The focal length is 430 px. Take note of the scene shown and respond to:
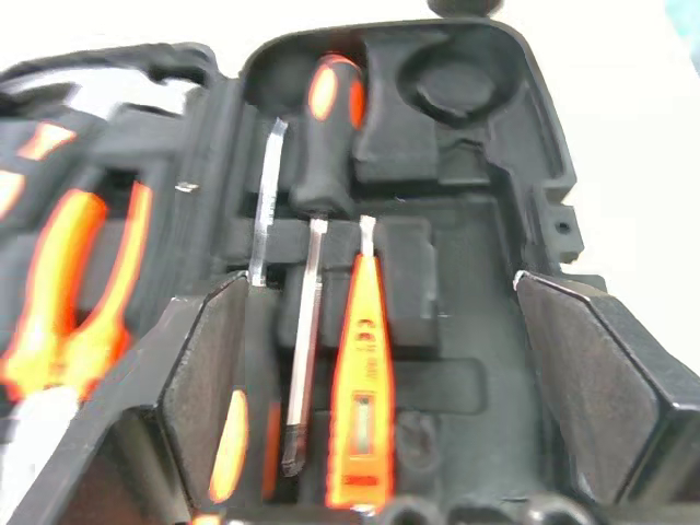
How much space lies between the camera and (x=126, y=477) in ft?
0.199

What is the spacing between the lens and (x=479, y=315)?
159 mm

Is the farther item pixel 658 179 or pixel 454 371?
pixel 658 179

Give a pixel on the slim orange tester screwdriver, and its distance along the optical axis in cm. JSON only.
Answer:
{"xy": [360, 383], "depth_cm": 13.4}

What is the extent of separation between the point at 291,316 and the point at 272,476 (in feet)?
0.174

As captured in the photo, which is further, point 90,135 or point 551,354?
point 90,135

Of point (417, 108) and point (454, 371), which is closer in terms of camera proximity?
point (454, 371)

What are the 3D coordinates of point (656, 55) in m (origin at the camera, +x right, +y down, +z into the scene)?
(0.159, -0.109, 0.219)

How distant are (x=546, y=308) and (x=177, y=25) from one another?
0.293 meters

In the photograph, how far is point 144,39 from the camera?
0.274 meters

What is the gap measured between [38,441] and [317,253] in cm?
11.3

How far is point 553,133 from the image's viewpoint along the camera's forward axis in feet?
0.558

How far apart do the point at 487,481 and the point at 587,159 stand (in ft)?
0.484

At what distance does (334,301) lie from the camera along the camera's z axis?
15.9cm

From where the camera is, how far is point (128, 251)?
0.553 ft

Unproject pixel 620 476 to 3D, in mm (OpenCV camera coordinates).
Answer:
(43, 33, 67)

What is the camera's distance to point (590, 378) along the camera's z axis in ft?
0.242

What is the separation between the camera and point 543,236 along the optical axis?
0.149 m
